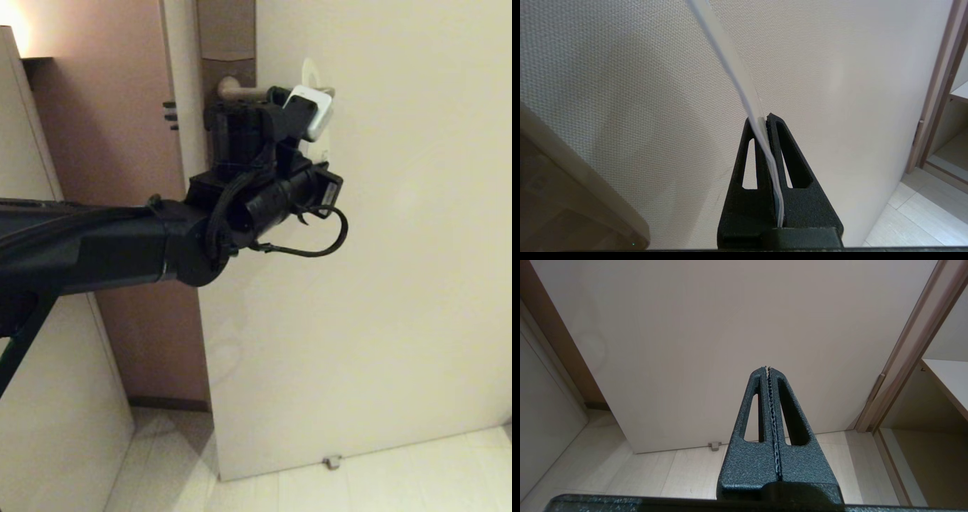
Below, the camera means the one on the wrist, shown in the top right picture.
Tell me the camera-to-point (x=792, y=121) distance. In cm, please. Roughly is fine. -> Around 27 cm.
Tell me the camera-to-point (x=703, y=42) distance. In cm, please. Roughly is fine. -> Around 16 cm.
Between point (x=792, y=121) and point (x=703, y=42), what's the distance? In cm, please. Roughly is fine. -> 15 cm or so.
